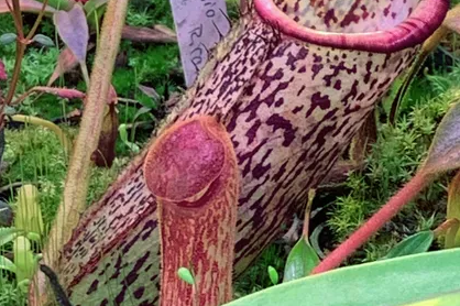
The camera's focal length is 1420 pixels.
Is the spot at pixel [351, 204] in front of the plant stem at [374, 222], as seen from the camera? Yes or no?
no
Compare the depth of the spot at pixel [78, 241] and the spot at pixel [41, 55]; which is closer to the camera? Tell me briefly.
Going with the spot at pixel [78, 241].
Looking at this photo, what's the depth of the spot at pixel [245, 80]? Tell me briefly.
It's 47.9 cm away.
I want to know how far the spot at pixel [351, 204] is from the plant stem at [374, 222]. Tell me briefly.
About 10.1 cm.
